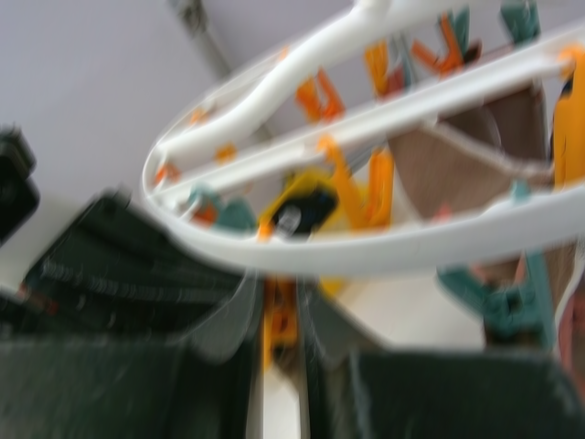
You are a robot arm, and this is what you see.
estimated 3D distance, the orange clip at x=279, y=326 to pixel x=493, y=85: 4.8 inches
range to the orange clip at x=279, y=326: 5.3 inches
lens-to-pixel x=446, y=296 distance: 20.0 inches
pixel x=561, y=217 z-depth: 3.7 inches
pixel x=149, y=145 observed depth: 26.6 inches
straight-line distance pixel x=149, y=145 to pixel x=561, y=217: 27.2 inches
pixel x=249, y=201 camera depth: 32.1 inches
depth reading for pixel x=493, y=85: 5.2 inches
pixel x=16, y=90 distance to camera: 22.0 inches
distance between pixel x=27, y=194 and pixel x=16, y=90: 20.5 inches
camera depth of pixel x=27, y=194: 7.1 inches
